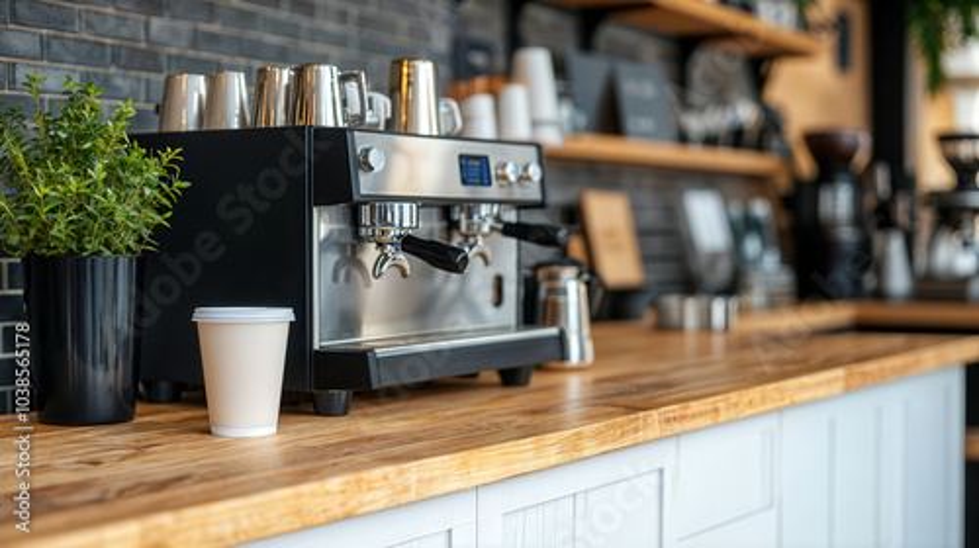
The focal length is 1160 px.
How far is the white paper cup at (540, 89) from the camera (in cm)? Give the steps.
Edges: (528, 46), (540, 123)
True span ≈ 18.0 cm
Span in pixels = √((540 − 528)² + (123 − 46)²) = 78 px
Depth = focal length × true span / span in pixels = 1160 × 18.0 / 78 = 267.7 cm
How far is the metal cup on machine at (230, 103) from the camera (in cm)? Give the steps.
Edges: (227, 70), (227, 129)
True span ≈ 7.7 cm
Span in pixels = 129 − 70 = 59 px
Depth = focal length × true span / span in pixels = 1160 × 7.7 / 59 = 151.4 cm
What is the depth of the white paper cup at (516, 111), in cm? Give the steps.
Edges: (512, 83), (516, 140)
True span ≈ 12.0 cm
Span in pixels = √((516 − 512)² + (140 − 83)²) = 57 px
Depth = focal length × true span / span in pixels = 1160 × 12.0 / 57 = 244.2 cm
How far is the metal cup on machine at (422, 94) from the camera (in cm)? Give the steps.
Edges: (425, 59), (425, 135)
True span ≈ 10.5 cm
Span in pixels = 135 − 59 = 76 px
Depth = focal length × true span / span in pixels = 1160 × 10.5 / 76 = 160.3 cm
